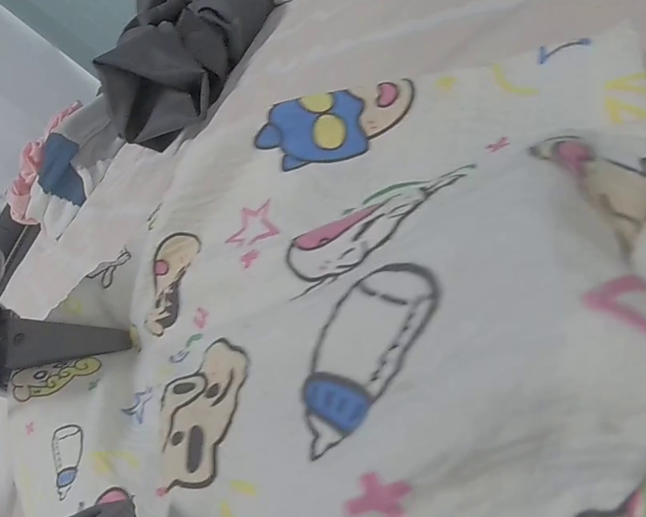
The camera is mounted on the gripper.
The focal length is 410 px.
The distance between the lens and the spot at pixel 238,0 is 451 mm.
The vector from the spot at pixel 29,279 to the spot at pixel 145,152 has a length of 420 mm.
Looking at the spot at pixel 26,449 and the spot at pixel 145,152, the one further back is the spot at pixel 145,152.
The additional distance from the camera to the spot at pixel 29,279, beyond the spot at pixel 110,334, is 503 mm.
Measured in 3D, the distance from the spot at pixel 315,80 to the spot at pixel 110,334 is 215 mm.
